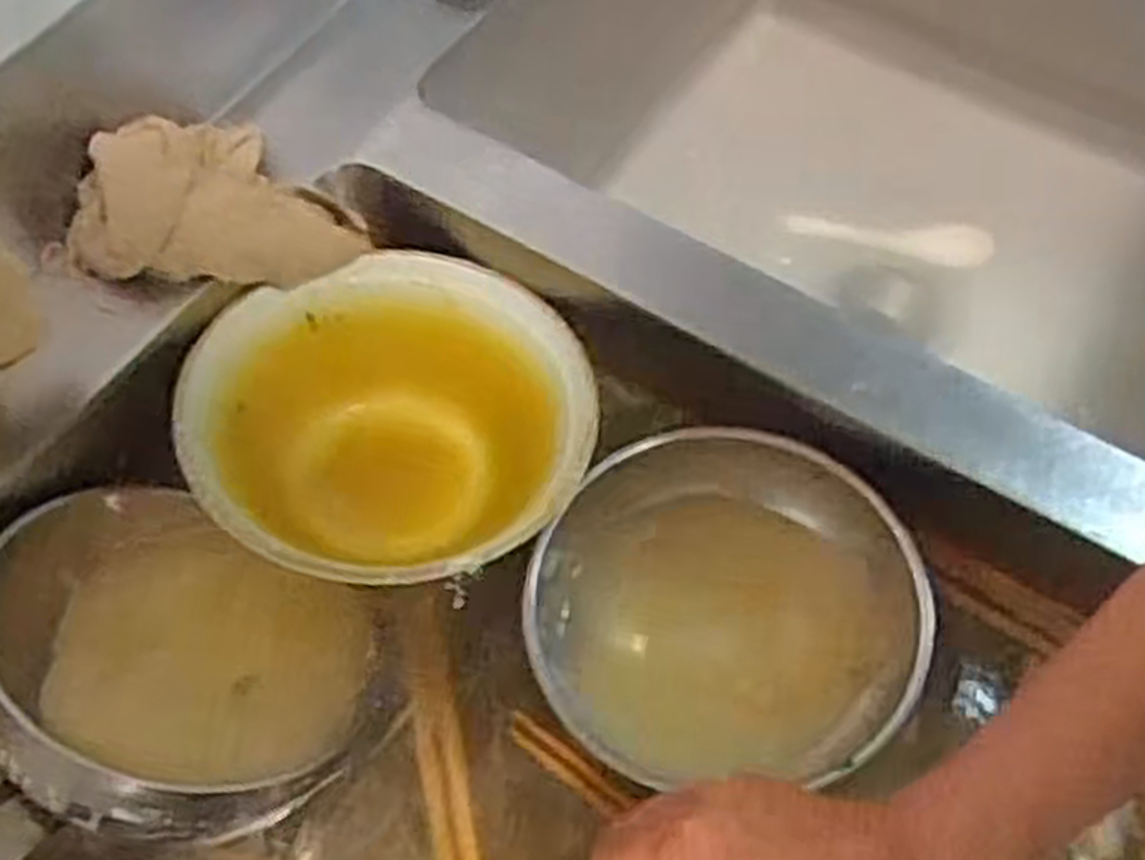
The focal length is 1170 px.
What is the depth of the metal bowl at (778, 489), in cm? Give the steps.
Edge pixels: (520, 607), (935, 607)
Real span ≈ 19.7 cm
Span in the image = 935 − 520 = 415 px
Depth = focal length × real span / span in the image = 1170 × 19.7 / 415 = 55.5 cm
